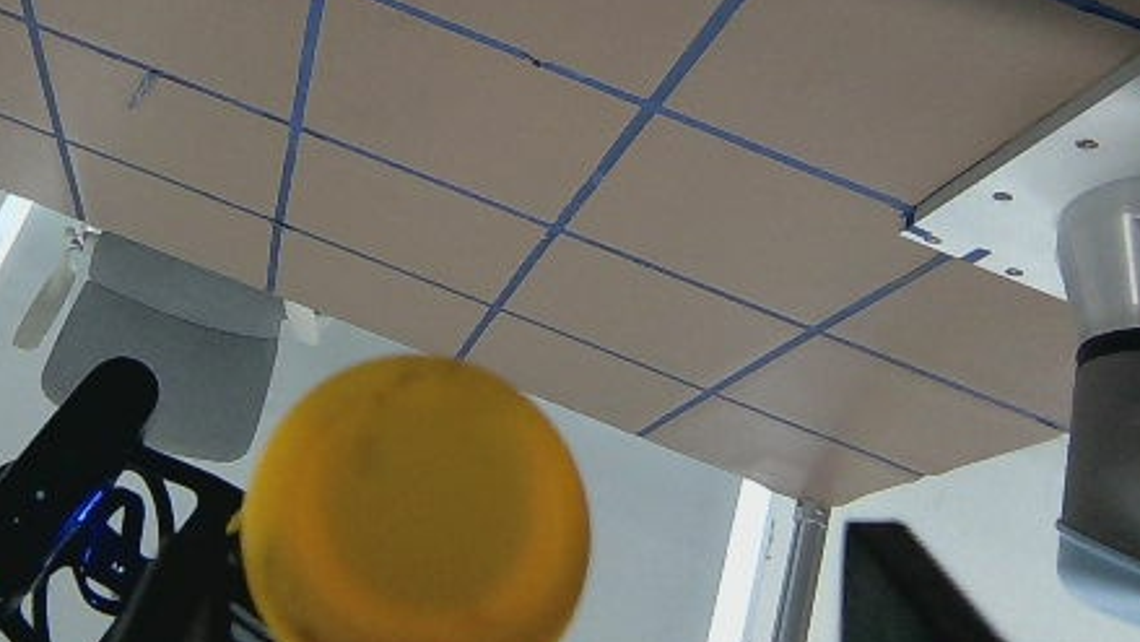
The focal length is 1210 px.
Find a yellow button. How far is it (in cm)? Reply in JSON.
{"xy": [414, 513], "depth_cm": 9.7}
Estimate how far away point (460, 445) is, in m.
0.100
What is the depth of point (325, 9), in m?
0.833
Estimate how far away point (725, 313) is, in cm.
105.9
